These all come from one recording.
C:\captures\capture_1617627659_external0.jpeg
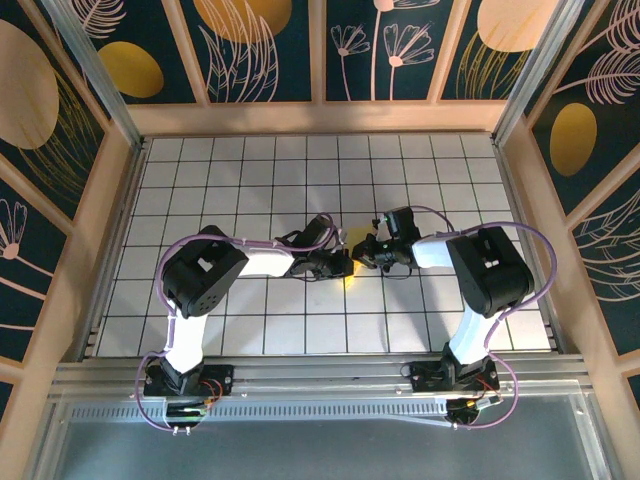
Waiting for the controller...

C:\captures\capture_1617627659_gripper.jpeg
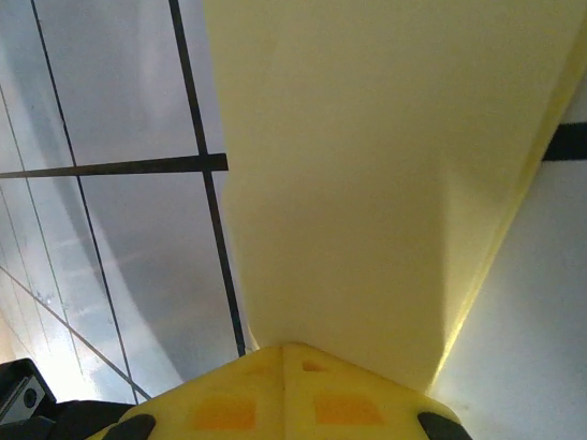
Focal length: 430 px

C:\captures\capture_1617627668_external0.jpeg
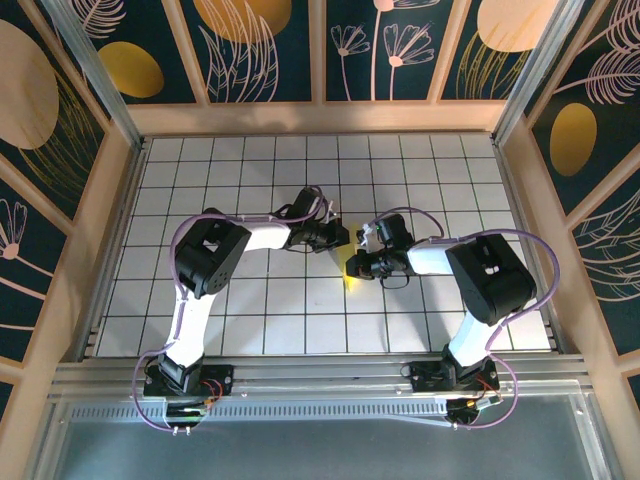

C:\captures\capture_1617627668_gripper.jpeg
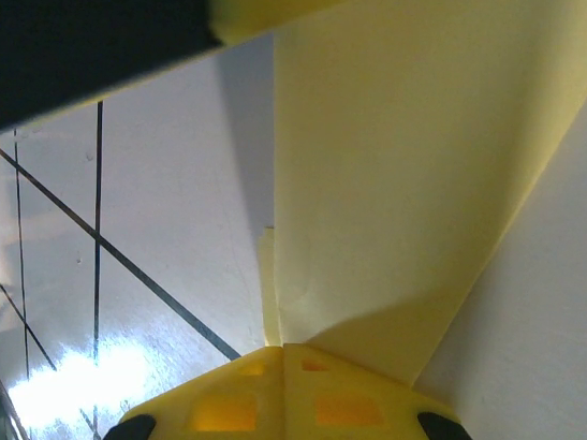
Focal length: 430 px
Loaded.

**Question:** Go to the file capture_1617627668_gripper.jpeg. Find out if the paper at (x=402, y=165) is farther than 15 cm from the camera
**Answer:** No

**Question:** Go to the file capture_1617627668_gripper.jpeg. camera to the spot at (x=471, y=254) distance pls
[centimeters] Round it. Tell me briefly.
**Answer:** Estimated at 6 cm.

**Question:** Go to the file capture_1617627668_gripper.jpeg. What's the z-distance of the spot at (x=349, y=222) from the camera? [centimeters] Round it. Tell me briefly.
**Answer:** Depth: 7 cm.

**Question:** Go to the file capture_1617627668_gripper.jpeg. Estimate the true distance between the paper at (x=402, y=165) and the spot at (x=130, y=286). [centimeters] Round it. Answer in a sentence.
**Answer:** It's about 12 cm.

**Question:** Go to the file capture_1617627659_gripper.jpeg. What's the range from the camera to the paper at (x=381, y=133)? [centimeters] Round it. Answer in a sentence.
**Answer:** It's 6 cm away.

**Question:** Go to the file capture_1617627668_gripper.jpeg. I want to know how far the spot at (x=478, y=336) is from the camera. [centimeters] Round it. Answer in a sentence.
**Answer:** It's about 7 cm away.

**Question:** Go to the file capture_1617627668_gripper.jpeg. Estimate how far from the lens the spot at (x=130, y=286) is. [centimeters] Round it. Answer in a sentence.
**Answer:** It's about 15 cm away.

